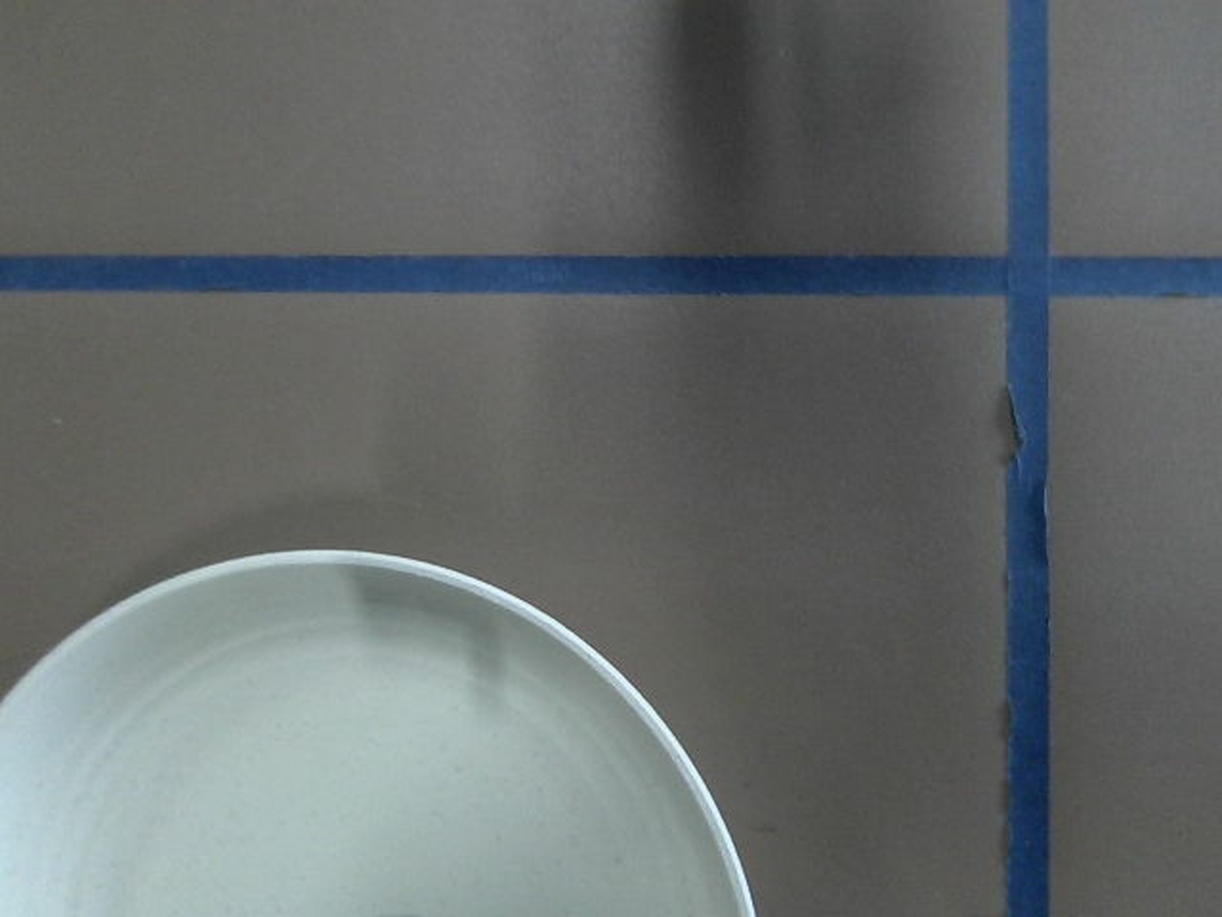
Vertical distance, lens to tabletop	228 mm
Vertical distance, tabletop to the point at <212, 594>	21 mm
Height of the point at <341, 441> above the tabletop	0 mm
